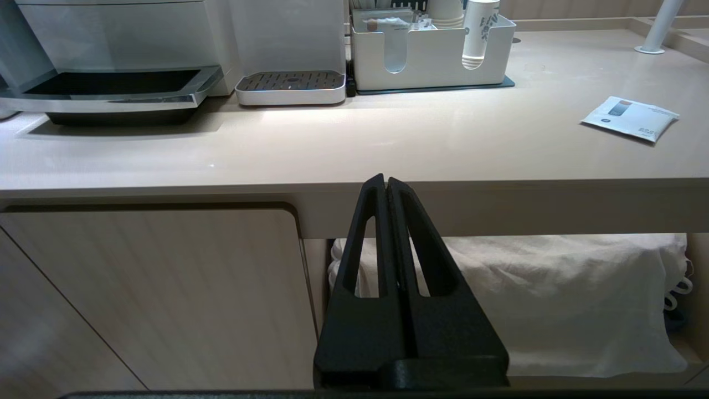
sensor-to-point (x=94, y=144) distance (cm):
54
point (x=281, y=93) depth beyond point (x=451, y=144) (cm):
10
point-to-point distance point (x=101, y=183)–point (x=272, y=148) (cm):
22
point (x=101, y=183)/point (x=28, y=25) farther from lens:
point (x=28, y=25)
point (x=640, y=190) range from camera (cm):
45
depth reading for point (x=272, y=148) (cm):
52
point (x=281, y=93) ↔ point (x=640, y=190) distance (cm):
53
